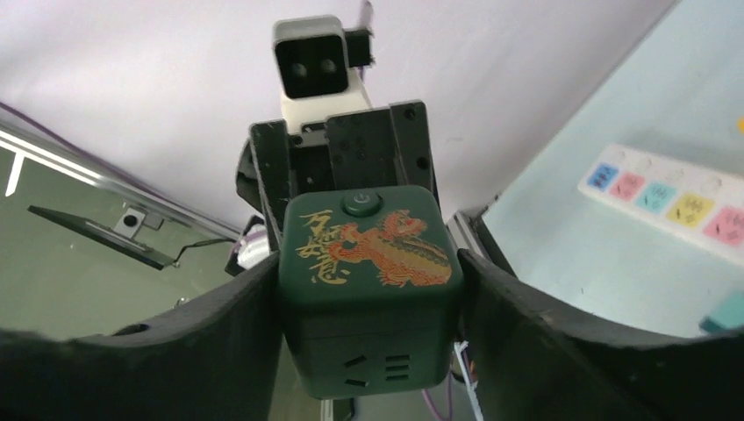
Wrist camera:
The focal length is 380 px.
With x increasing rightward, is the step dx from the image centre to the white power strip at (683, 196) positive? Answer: Yes
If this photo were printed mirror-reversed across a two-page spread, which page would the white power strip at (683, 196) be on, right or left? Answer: Left
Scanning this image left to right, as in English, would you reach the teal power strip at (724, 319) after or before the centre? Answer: After
